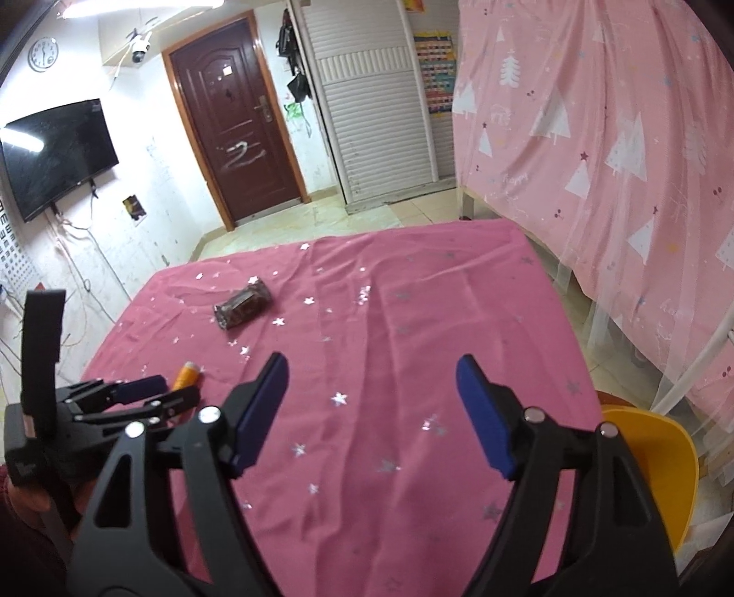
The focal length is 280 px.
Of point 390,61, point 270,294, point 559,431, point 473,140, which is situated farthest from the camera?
point 390,61

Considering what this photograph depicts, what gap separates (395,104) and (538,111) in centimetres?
118.4

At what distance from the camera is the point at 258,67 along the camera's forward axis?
5.734 ft

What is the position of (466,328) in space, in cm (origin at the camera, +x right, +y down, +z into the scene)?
(6.9, 2.8, 19.6)

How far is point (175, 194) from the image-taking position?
2.05m

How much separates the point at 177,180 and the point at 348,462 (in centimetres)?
292.7

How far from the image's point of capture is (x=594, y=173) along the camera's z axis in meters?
0.70

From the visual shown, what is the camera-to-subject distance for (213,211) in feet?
7.92

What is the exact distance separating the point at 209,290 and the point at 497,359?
322mm

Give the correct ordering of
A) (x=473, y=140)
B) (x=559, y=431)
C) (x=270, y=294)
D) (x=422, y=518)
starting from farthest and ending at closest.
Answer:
1. (x=473, y=140)
2. (x=270, y=294)
3. (x=422, y=518)
4. (x=559, y=431)

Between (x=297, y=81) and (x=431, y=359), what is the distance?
2.04 m

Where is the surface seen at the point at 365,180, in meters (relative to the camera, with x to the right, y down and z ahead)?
(-0.048, -0.829, 2.030)

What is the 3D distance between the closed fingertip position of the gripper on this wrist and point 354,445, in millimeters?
58

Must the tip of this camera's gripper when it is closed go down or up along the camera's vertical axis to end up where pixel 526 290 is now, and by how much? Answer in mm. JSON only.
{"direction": "up", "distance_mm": 36}

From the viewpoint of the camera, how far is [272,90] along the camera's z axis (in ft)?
6.17

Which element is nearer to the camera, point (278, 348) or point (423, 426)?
point (423, 426)

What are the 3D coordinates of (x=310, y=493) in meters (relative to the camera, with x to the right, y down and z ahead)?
(-0.035, 0.114, 0.126)

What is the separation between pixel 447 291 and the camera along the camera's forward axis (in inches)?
8.98

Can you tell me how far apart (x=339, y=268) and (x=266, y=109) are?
2516mm

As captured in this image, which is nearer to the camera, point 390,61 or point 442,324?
point 442,324

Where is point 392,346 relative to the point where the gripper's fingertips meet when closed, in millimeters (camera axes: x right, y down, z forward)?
(13, 3, 70)

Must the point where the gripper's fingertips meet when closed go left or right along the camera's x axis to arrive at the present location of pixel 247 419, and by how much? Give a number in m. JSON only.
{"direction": "left", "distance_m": 0.039}

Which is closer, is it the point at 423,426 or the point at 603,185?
the point at 423,426

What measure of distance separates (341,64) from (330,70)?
0.09 meters

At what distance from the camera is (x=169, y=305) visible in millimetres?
311

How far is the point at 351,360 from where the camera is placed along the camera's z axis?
7.74 inches

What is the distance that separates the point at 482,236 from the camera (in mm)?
276
